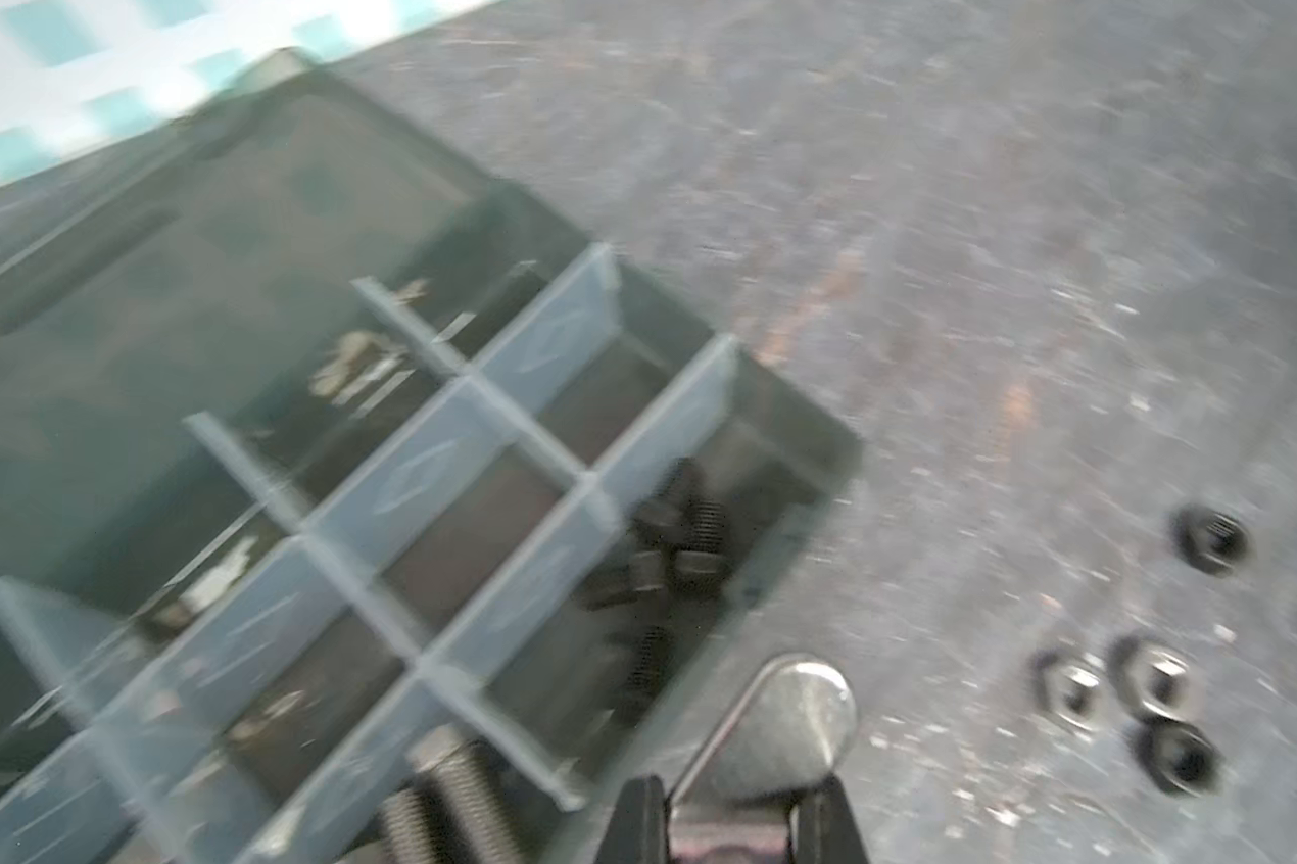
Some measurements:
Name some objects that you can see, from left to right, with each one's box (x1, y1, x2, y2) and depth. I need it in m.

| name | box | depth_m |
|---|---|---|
| black screw | [621, 625, 673, 714] | 0.260 |
| black screw | [684, 501, 728, 555] | 0.269 |
| black hex nut | [1140, 721, 1223, 796] | 0.240 |
| black hex nut | [1176, 506, 1252, 576] | 0.273 |

